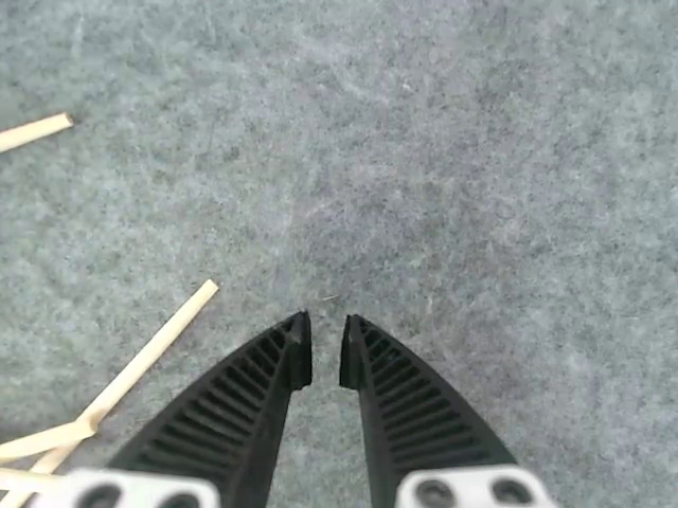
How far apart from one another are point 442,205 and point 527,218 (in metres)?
0.03

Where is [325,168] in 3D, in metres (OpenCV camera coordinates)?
(-0.003, -0.026, 0.156)

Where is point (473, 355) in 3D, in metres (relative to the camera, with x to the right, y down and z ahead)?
(0.043, 0.033, 0.149)

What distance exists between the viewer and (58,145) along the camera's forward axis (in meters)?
0.16

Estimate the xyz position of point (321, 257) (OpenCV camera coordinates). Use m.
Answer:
(-0.004, 0.003, 0.153)

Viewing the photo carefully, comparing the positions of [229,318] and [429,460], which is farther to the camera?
[229,318]

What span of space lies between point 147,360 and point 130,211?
0.158ft

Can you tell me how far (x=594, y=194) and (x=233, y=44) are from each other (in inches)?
5.02

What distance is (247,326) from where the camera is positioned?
5.96 inches

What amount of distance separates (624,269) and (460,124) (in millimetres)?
69

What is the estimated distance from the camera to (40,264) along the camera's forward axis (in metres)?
0.15

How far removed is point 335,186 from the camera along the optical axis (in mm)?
156

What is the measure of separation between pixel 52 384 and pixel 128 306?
0.03 metres

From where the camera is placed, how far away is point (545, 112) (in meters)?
0.16

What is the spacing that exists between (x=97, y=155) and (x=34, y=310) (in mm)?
54

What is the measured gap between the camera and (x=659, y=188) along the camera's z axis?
0.15 m

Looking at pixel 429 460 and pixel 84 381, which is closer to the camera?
pixel 429 460

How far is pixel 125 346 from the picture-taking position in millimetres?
152

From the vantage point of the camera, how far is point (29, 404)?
15.1 centimetres

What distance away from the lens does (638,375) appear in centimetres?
14.8
